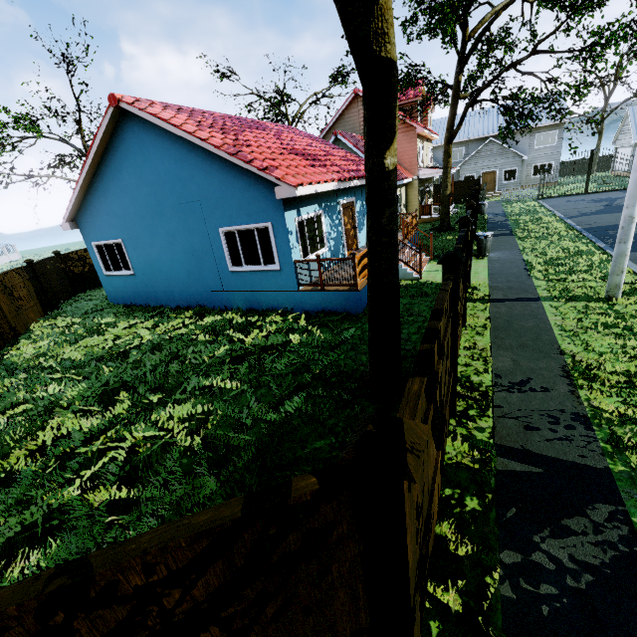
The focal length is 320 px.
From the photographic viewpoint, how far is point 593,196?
25.6m

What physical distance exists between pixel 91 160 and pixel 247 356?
9.19 meters

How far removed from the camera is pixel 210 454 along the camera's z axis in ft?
16.0

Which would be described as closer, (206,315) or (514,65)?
(206,315)

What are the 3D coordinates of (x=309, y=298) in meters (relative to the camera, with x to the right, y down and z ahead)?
(-0.29, -0.63, 9.77)

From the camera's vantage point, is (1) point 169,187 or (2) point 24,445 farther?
(1) point 169,187

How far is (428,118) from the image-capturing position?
2616 cm

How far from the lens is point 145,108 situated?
366 inches

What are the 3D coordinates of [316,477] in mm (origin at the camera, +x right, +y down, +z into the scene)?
(-11, 733, 1471)

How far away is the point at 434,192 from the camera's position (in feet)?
106

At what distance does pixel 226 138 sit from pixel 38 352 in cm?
894

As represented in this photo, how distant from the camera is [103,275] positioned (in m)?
13.9

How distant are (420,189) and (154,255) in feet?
66.1

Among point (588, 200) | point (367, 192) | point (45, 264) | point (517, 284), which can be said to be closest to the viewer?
point (367, 192)

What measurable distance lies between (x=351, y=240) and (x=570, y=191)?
2619cm

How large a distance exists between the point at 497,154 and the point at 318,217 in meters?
33.4

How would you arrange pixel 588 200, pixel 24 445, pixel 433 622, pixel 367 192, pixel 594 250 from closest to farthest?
pixel 433 622 < pixel 367 192 < pixel 24 445 < pixel 594 250 < pixel 588 200

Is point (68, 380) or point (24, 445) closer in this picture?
point (24, 445)

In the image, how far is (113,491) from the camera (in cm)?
443

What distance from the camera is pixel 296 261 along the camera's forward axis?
9.51 metres

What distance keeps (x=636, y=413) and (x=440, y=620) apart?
425cm

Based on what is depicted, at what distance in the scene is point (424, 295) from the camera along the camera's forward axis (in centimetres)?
1009

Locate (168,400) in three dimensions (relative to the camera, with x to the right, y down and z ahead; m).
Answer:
(-3.19, 1.75, 6.79)
